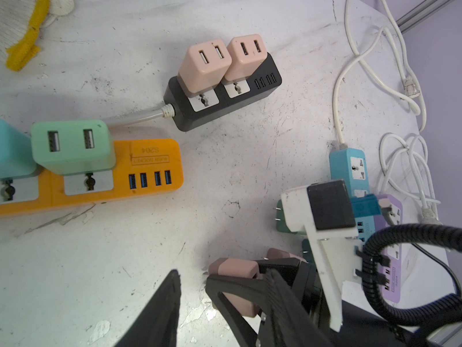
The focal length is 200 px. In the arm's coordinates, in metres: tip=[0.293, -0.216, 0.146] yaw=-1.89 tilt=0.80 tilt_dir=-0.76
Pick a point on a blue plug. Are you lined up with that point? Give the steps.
Blue plug: pixel (2, 154)
Going straight down, the gripper lands at: (175, 250)
Gap right in the picture ≈ -0.112 m
Gap up in the picture ≈ 0.062 m
Picture right, in the arm's axes = (cos(yaw), sin(yaw)) = (cos(-1.89), sin(-1.89)) = (-0.314, -0.949)
Picture up, in the arm's axes = (-sin(yaw), cos(yaw)) = (0.949, -0.314)
Move = gap right × picture right + gap up × picture up = -0.112 × (-0.314, -0.949) + 0.062 × (0.949, -0.314) = (0.094, 0.087) m
Target = tip + move = (0.293, -0.216) + (0.094, 0.087) = (0.387, -0.129) m
Length of the move = √(0.094² + 0.087²) = 0.128 m
Lined up (within 0.02 m)? 0.128 ≥ 0.02, so no
